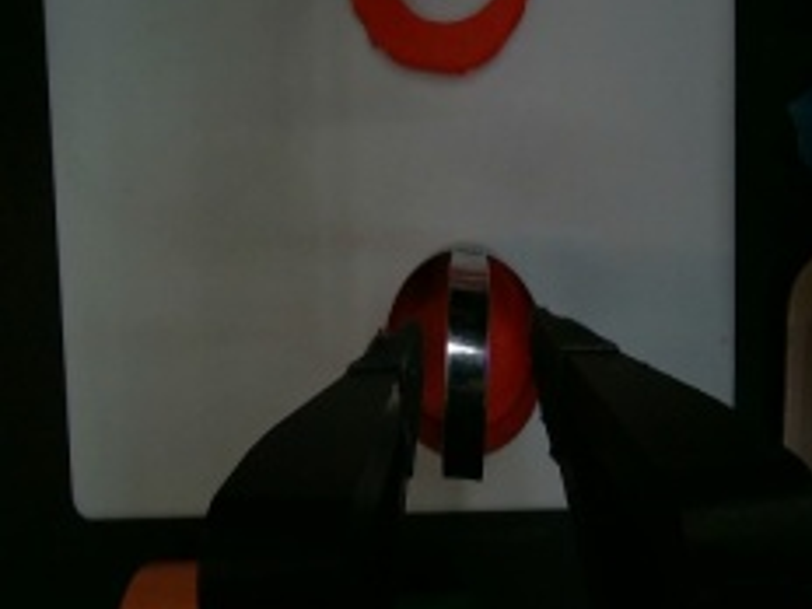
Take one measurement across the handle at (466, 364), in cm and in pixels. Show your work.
Real size ≈ 1.1 cm
Edges: (447, 364), (486, 365)
Apparent size = √((486 − 447)² + (365 − 364)²) = 39 px
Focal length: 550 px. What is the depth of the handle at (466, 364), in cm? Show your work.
Depth = focal length × real size / apparent size = 550 × 1.1 / 39 = 15.5 cm
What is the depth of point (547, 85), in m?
0.212
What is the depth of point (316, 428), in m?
0.091
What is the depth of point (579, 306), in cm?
21.5
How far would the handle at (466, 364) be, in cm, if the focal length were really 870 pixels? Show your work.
Depth = focal length × real size / apparent size = 870 × 1.1 / 39 = 24.5 cm
